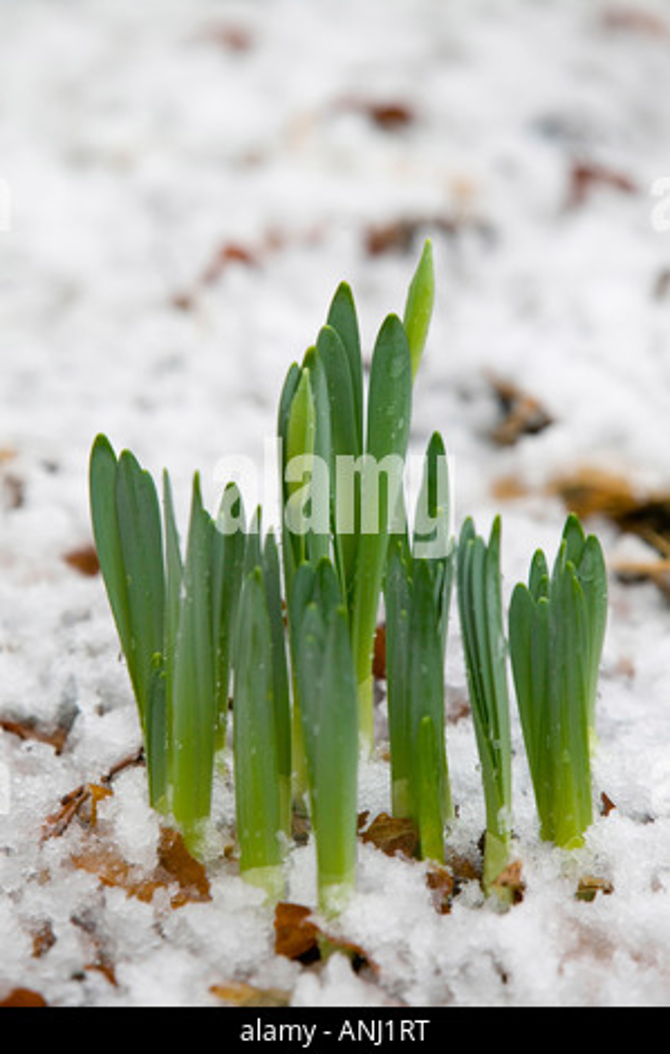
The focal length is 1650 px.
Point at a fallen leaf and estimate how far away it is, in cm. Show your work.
Position in the image: (153, 880)
Opposite edges: (72, 860), (207, 882)
Size in the image = √((207 − 72)² + (882 − 860)²) = 137 px
True size ≈ 3.7 cm
Depth = focal length × true size / size in the image = 1650 × 3.7 / 137 = 44.6 cm
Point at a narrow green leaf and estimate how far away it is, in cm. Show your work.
Position in the image: (379, 496)
Opposite edges: (366, 743), (393, 317)
Size in the image = √((393 − 366)² + (743 − 317)²) = 427 px
True size ≈ 12.0 cm
Depth = focal length × true size / size in the image = 1650 × 12.0 / 427 = 46.4 cm
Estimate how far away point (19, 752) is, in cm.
50.3
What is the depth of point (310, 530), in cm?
44.6
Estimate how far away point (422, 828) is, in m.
0.45
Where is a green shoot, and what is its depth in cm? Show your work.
Position in the image: (350, 458)
Opposite edges: (364, 745), (426, 243)
Size in the image = √((426 − 364)² + (745 − 243)²) = 506 px
True size ≈ 14.2 cm
Depth = focal length × true size / size in the image = 1650 × 14.2 / 506 = 46.3 cm
